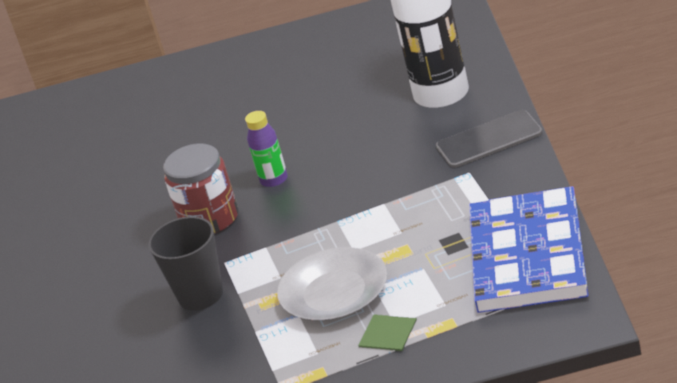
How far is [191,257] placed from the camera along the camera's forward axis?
2.435 meters

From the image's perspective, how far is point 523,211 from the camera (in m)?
2.485

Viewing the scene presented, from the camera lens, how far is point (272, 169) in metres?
2.688

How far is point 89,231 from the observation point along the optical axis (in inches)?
106.85

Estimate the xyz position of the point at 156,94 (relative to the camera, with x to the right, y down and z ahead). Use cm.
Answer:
(-30.4, -16.1, 299.3)

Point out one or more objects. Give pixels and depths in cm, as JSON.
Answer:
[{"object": "jar", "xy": [200, 185], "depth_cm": 258.4}, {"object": "book", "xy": [527, 250], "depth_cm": 241.3}]

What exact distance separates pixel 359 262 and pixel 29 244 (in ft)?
1.802

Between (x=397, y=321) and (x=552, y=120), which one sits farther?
(x=552, y=120)

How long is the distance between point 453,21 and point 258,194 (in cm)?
39.6

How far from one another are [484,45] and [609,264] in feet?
3.267

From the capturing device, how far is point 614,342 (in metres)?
2.266

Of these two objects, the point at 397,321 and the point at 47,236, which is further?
the point at 47,236

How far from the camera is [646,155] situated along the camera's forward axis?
4.022 m

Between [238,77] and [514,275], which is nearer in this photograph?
[514,275]

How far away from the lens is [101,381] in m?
2.423

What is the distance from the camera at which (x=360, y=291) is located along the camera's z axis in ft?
8.036

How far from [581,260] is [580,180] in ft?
5.405

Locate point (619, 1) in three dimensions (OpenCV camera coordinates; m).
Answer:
(0.715, -0.484, 4.569)
